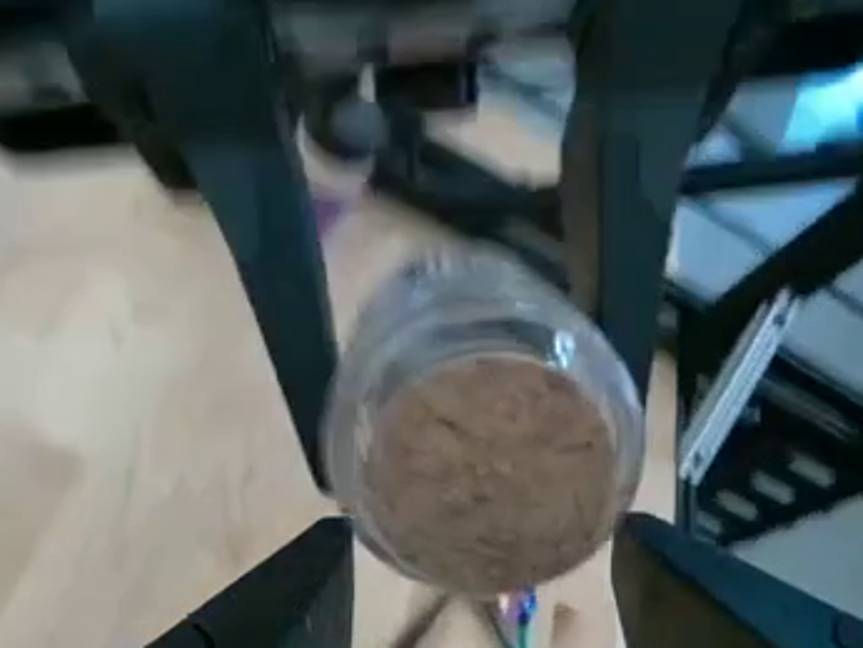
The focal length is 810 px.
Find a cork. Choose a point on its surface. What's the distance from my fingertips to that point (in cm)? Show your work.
Where the fingertips would meet: pixel (477, 540), depth ≈ 11.0 cm
Cork: pixel (500, 452), depth ≈ 9.1 cm
Ahead = object depth - fingertip depth = 9.1 - 11.0 = -1.9 cm
Right of the fingertips ≈ 0.1 cm
Down from the fingertips ≈ -1.3 cm
Distance = sqrt(ahead^2 + right^2 + down^2) = sqrt((-1.9)^2 + 0.1^2 + (-1.3)^2) = 2.3 cm
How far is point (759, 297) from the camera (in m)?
0.599
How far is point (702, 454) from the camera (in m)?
0.603
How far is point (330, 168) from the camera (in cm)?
45.9
